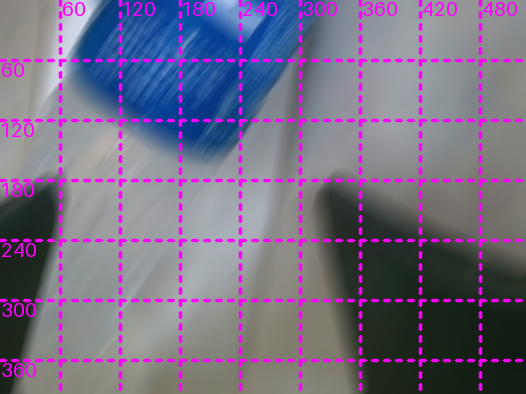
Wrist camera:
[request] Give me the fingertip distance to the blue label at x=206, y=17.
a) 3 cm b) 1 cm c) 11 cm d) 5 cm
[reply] d
